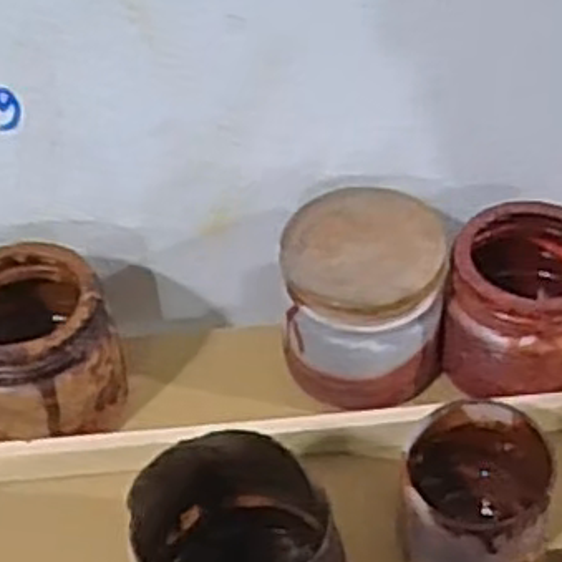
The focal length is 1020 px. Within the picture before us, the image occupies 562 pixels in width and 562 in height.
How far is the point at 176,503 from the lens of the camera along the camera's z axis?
31.4 cm

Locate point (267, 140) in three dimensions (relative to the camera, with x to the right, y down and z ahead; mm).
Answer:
(-4, -49, 366)

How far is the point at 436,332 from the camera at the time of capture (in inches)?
14.38

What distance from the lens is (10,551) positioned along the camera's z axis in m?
0.34

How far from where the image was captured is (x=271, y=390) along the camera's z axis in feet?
1.31

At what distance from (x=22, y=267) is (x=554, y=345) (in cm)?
18.6

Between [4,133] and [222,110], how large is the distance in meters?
0.07

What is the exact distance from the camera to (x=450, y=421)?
1.064 ft

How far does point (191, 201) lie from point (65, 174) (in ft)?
0.15

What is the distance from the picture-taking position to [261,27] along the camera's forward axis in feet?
1.10

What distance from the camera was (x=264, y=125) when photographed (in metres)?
0.36

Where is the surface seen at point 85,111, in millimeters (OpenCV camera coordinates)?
(-65, -56, 354)

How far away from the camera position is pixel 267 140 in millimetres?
366

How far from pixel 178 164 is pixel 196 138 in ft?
0.04

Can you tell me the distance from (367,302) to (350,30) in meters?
0.09

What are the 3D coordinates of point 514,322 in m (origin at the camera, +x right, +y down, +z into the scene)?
(0.077, 0.014, 0.334)

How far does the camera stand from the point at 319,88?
0.35m

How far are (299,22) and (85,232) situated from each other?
0.11 m
